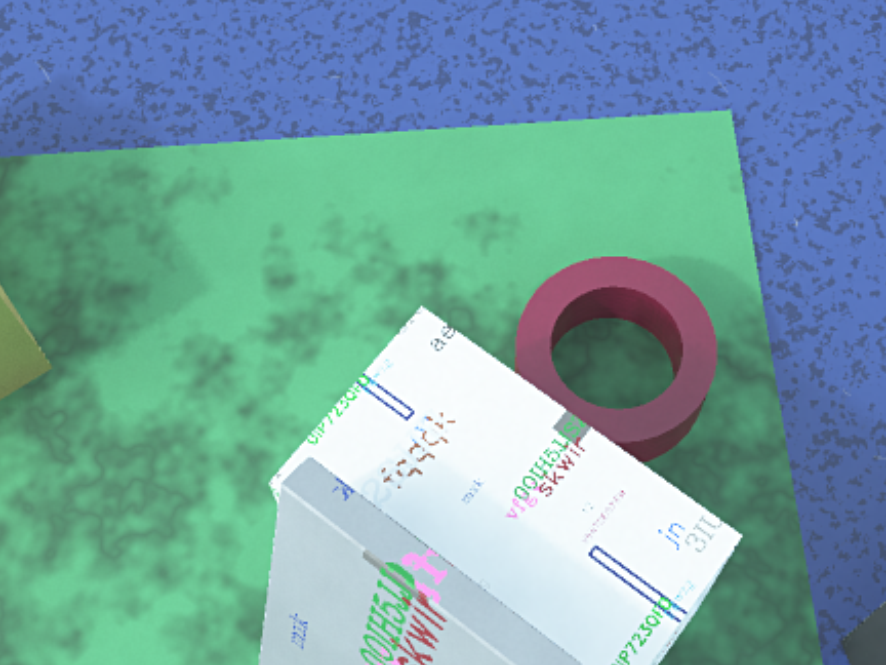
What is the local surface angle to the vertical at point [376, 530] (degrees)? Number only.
73
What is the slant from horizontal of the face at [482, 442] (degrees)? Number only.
0
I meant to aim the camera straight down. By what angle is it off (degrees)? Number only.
23
